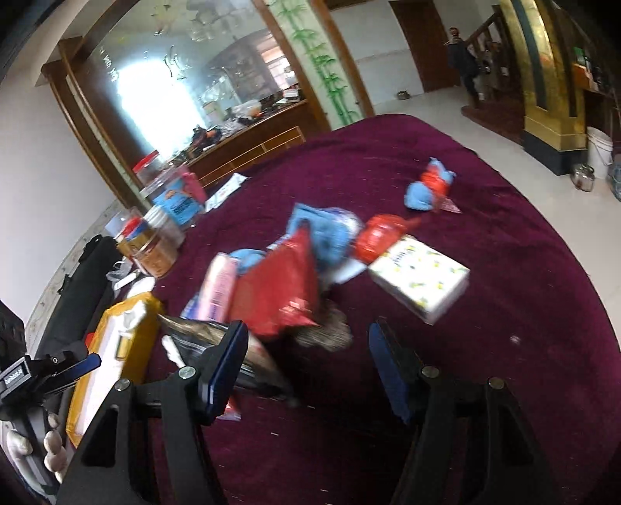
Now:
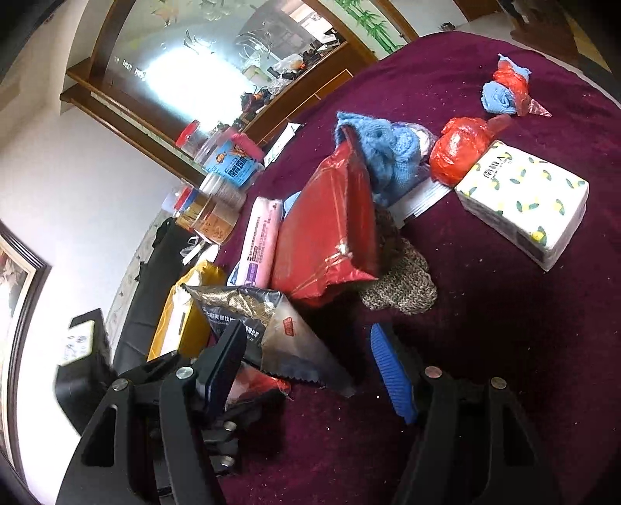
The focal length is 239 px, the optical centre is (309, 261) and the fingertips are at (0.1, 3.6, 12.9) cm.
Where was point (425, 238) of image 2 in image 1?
[344, 300]
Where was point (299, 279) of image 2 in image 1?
[257, 321]
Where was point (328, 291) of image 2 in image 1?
[281, 331]
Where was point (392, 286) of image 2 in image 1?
[319, 331]
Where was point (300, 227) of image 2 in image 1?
[261, 286]
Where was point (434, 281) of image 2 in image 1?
[351, 330]
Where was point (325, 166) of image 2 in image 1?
[283, 244]
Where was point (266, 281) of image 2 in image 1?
[224, 321]
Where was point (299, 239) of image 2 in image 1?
[258, 293]
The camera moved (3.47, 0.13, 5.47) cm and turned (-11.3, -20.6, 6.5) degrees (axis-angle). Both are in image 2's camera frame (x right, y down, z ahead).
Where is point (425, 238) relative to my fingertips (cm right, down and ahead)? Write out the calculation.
Same point in image 1: (344, 300)
Lens distortion: too large to triangulate
Depth ≈ 14.4 cm
Right of the camera ≈ 7.7 cm
Down from the camera ≈ -1.5 cm
Offset = (right, down, depth) − fingertips = (7.7, -1.5, 14.4) − (0.1, 3.6, 12.9) = (7.6, -5.1, 1.5) cm
Between the fingers? no
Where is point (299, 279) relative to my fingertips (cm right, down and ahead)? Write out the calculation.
Same point in image 1: (257, 321)
Lens distortion: small
Corrected for the turn = (257, 321) rotated by (11.3, 20.6, -6.5) degrees = (349, 272)
Shift in x = 349 − 299 = 50 px
Pixels from centre = 349 − 309 = 40 px
Depth = (focal length × move right − pixels from centre × move ahead) / shift = (239 × 3.47 − 40 × 5.47) / 50 = (829.33 − 218.8) / 50 = 610.53 / 50 = 12.2 cm
Right of the camera = (x − centre x) × depth / focal length = (299 − 309) × 12.2 / 239 = -0.5 cm
Down from the camera = (y − centre y) × depth / focal length = (279 − 261) × 12.2 / 239 = 0.9 cm
Offset = (right, down, depth) − fingertips = (-0.5, 0.9, 12.2) − (0.1, 3.6, 12.9) = (-0.6, -2.7, -0.7) cm
Between the fingers? no
